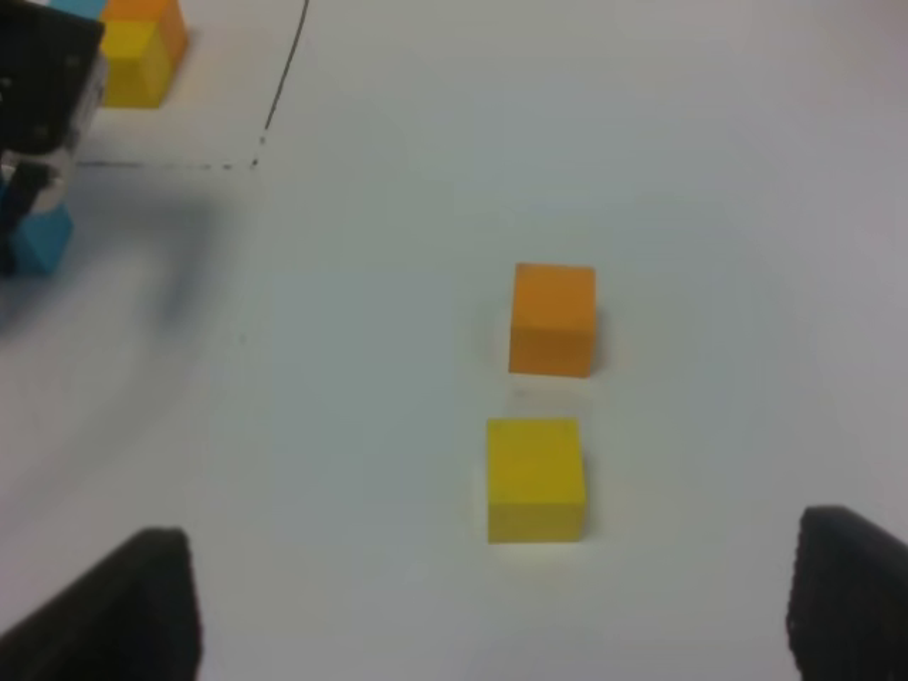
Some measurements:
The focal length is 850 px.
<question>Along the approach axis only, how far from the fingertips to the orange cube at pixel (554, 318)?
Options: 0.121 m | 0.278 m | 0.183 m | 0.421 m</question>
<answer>0.278 m</answer>
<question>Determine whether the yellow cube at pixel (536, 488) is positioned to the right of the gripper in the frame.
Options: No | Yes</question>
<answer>Yes</answer>
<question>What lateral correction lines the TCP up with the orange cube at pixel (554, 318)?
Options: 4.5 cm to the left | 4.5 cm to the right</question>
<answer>4.5 cm to the right</answer>
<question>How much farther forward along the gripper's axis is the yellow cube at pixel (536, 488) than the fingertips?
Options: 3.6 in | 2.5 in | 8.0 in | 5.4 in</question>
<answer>8.0 in</answer>
